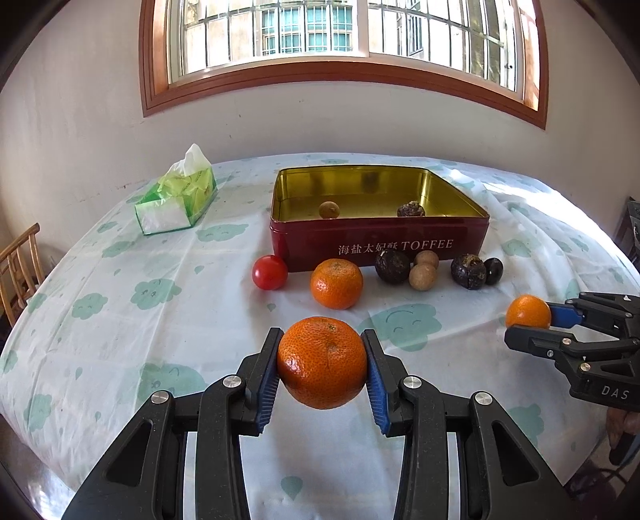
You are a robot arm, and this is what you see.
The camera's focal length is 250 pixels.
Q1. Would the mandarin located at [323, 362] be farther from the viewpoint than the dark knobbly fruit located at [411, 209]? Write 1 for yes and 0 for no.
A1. 0

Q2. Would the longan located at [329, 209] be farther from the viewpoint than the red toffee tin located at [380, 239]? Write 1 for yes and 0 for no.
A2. 1

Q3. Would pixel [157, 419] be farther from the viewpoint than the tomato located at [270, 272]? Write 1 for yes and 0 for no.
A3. 0

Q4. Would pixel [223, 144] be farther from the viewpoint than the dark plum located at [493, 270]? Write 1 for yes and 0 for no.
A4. 1

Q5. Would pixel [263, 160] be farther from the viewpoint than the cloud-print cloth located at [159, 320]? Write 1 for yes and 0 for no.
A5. 1

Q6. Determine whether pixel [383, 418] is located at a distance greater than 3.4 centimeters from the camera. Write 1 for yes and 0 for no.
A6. 1

